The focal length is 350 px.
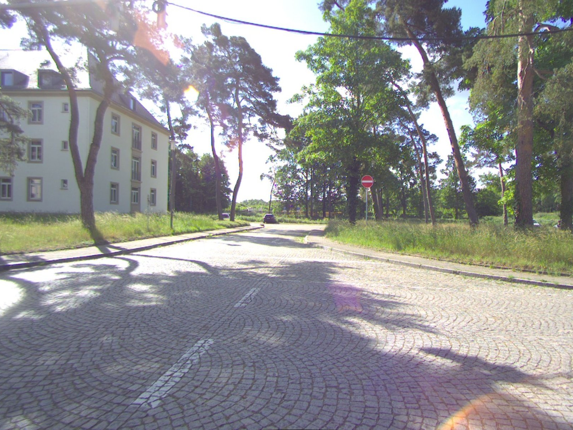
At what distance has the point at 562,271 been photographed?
31.0ft

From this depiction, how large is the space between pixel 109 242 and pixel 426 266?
11.9 m

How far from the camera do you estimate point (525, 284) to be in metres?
8.21

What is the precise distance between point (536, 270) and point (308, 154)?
12869 mm

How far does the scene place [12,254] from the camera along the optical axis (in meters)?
10.8

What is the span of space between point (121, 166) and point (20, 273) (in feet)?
114

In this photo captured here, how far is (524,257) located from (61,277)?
476 inches

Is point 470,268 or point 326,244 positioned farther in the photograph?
point 326,244

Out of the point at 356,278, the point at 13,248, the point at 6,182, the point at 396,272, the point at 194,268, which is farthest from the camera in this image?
the point at 6,182

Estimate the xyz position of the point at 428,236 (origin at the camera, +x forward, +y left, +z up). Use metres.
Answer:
(13.13, -5.41, -0.78)

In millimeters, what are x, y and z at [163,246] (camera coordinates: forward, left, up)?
(14752, 5040, -1235)

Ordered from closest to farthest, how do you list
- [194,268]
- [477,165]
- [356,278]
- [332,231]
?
[356,278] < [194,268] < [332,231] < [477,165]

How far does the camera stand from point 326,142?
72.8 feet

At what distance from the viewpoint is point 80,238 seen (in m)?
14.1

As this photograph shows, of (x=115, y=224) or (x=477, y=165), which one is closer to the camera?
(x=115, y=224)

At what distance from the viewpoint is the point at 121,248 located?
44.0ft

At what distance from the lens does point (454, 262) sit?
11.0 m

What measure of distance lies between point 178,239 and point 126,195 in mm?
26119

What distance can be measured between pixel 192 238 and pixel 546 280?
50.7 ft

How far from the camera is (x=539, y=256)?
10208 millimetres

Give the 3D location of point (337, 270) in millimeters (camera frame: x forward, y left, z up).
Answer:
(9271, -1364, -1420)

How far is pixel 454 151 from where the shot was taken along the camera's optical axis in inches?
783
